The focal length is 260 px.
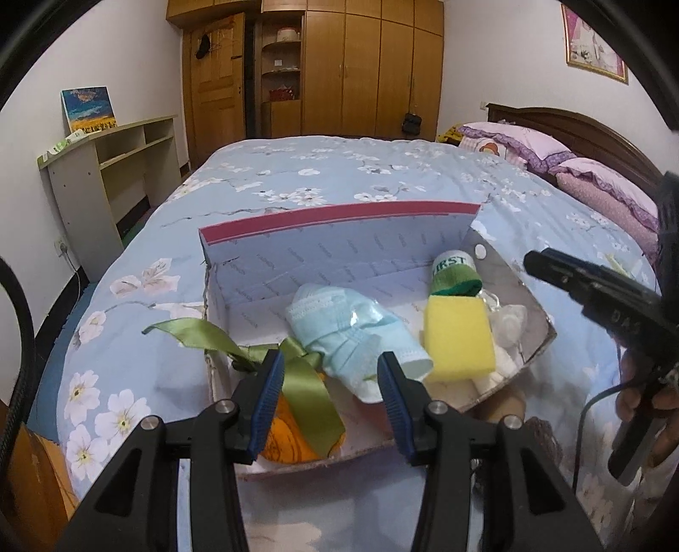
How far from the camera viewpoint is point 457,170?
0.79 m

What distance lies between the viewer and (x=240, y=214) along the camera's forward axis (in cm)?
38.7

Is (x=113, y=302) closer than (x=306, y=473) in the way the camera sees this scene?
No

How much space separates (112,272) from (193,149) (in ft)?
10.81

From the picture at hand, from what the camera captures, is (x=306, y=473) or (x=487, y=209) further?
(x=487, y=209)

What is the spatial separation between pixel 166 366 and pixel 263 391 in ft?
0.49

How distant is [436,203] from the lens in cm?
22.5

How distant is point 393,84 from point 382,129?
1.916ft

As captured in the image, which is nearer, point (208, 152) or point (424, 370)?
point (424, 370)

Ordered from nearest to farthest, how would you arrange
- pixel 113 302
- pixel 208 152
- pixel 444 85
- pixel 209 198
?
pixel 113 302 < pixel 209 198 < pixel 444 85 < pixel 208 152

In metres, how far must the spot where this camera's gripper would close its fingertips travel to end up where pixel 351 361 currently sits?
0.04

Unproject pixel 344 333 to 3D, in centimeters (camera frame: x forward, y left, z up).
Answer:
(18.1, -1.1, -3.0)

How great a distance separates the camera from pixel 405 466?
14.6 cm

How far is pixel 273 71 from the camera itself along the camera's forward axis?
214.0 centimetres

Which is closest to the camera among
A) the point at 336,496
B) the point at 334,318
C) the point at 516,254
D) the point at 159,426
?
the point at 159,426

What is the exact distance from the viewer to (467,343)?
0.18 meters

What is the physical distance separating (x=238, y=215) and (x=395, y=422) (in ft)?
1.26

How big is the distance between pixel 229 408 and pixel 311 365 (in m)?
0.09

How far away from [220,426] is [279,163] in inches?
28.78

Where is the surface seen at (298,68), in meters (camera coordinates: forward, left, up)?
(2.077, 0.328, 2.446)

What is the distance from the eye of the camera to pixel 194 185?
53.7 cm

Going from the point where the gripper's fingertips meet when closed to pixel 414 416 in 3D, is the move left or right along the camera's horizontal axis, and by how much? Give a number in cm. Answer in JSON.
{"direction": "right", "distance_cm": 2.8}

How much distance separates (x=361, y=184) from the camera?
1.706 ft

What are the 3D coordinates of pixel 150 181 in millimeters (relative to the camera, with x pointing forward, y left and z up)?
(1652, 1475, 899)

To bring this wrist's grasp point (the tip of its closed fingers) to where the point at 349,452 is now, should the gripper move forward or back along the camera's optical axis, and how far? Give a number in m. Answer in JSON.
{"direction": "forward", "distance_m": 0.021}

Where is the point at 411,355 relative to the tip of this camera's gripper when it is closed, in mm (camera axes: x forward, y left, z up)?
(23, -52, -6)

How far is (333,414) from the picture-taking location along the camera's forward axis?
0.14 metres
